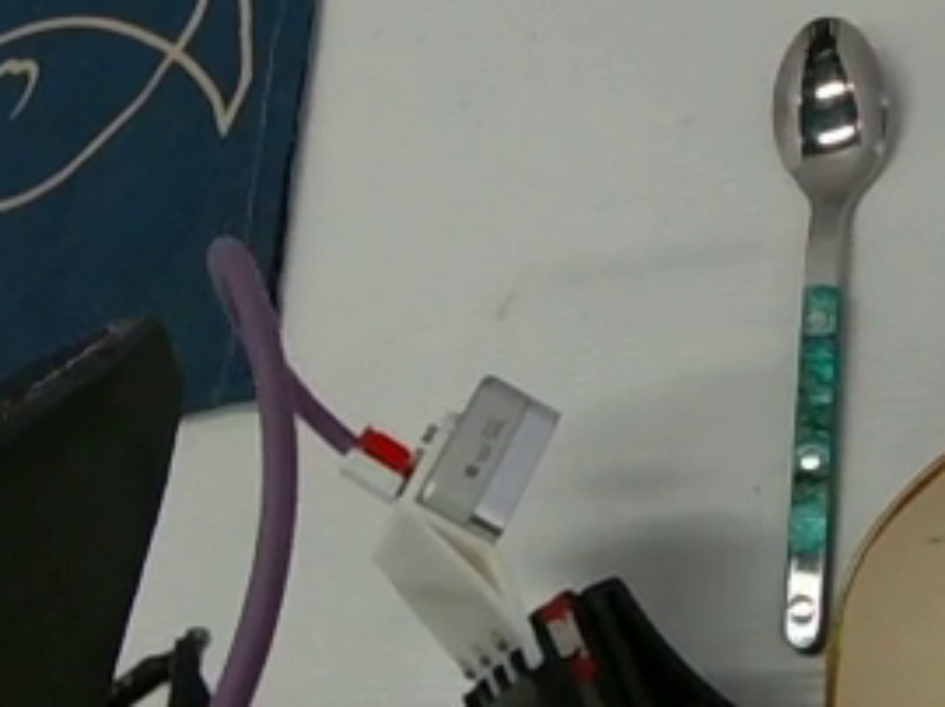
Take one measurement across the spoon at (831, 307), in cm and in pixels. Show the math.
True span ~ 18.7 cm
Endpoints: (831, 19), (831, 579)
Apparent span = 579 - 19 = 560 px
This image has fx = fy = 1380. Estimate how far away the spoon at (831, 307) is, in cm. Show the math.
Depth = focal length * true span / apparent span = 1380 * 18.7 / 560 = 46.1 cm
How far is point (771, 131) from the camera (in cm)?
48.9
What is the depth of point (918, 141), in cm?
47.8
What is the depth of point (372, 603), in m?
0.472
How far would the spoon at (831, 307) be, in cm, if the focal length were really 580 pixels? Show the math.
Depth = focal length * true span / apparent span = 580 * 18.7 / 560 = 19.4 cm
